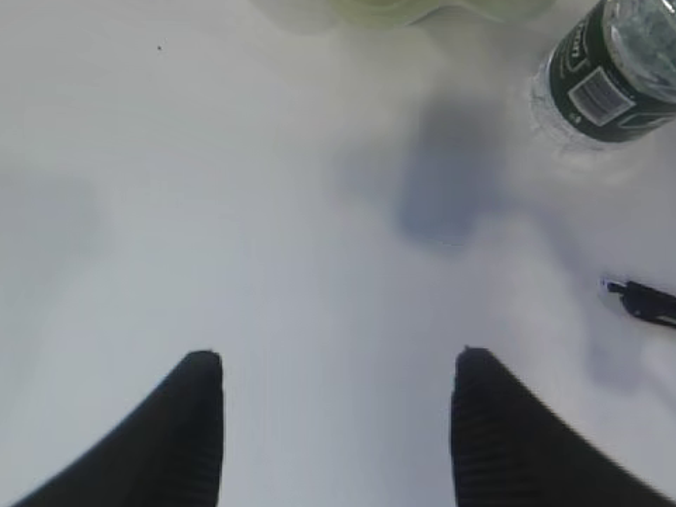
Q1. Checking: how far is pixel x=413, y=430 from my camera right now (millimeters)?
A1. 325

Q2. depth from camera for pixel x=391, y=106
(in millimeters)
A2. 347

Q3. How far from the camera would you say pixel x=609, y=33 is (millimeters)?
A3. 271

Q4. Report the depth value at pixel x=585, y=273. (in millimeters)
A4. 344

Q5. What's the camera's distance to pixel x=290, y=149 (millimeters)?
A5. 338

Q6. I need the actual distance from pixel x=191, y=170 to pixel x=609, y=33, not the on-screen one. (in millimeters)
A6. 193

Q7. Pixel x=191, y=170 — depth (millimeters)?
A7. 332

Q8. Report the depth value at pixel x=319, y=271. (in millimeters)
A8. 331

